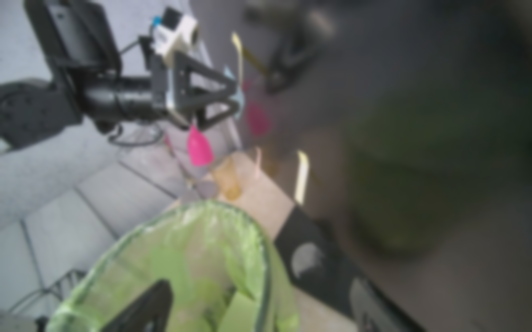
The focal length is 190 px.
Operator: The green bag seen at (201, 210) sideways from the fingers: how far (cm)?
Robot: Left: 9.5 centimeters.
